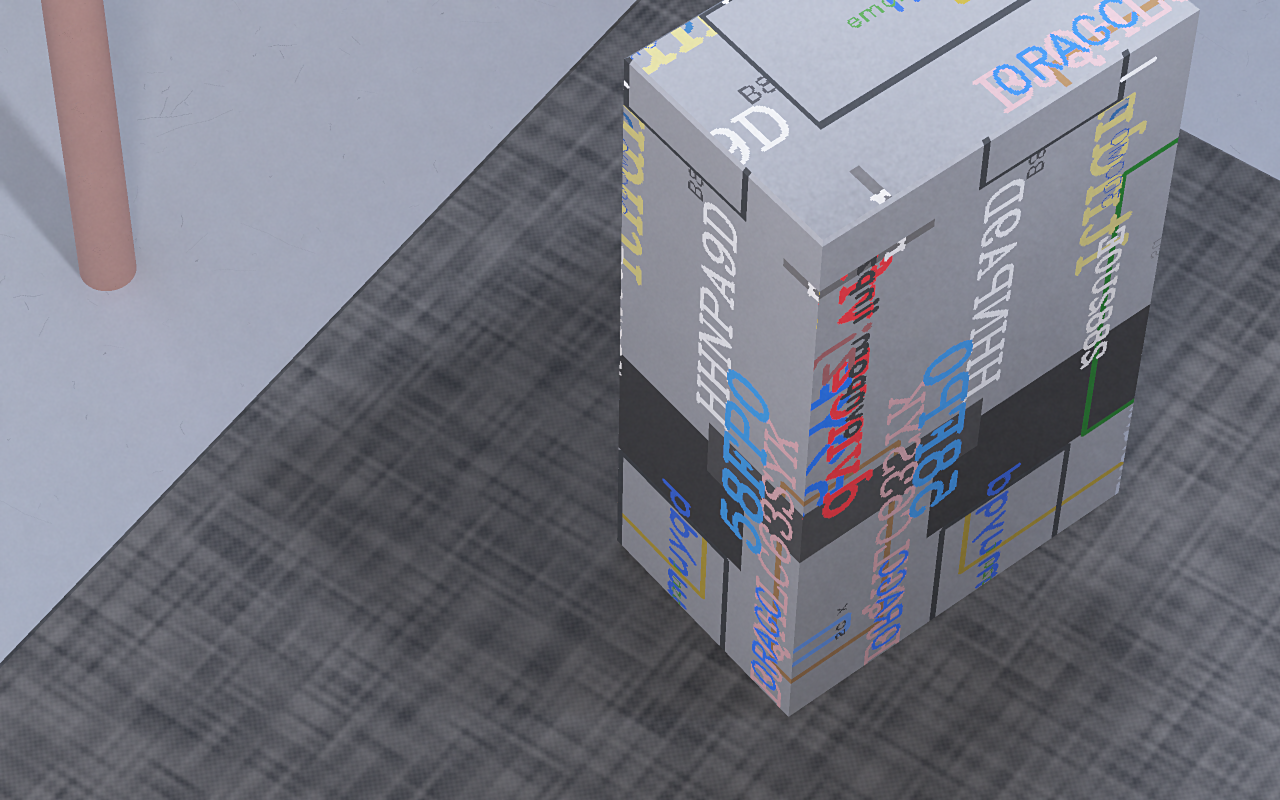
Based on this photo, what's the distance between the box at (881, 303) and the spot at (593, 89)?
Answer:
233 mm.
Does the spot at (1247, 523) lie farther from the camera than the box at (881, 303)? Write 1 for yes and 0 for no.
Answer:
1
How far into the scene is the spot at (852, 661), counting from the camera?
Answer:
1007 mm.
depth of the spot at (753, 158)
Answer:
881 mm.
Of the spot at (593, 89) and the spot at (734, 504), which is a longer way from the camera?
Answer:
The spot at (593, 89).
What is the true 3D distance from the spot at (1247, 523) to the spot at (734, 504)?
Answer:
142 mm.
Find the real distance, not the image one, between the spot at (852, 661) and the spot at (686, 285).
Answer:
121 mm.
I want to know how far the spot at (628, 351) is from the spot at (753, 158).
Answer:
101 mm.
